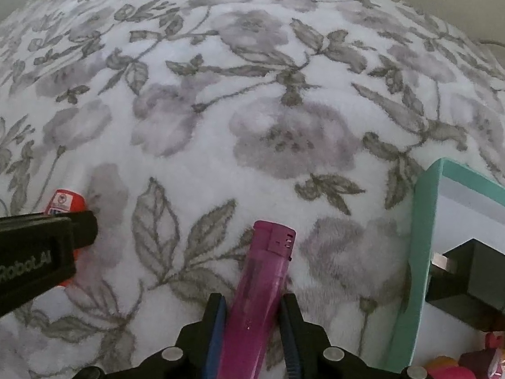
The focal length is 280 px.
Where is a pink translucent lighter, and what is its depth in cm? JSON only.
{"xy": [256, 308], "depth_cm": 11.3}
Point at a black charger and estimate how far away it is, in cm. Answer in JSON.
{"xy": [483, 279], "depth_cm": 8.6}
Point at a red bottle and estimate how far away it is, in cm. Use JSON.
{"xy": [65, 200], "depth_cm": 12.7}
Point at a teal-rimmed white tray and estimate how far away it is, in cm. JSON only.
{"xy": [417, 254], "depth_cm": 11.4}
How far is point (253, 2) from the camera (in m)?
0.21
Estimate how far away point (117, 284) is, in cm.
13.0
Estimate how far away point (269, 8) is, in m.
0.20
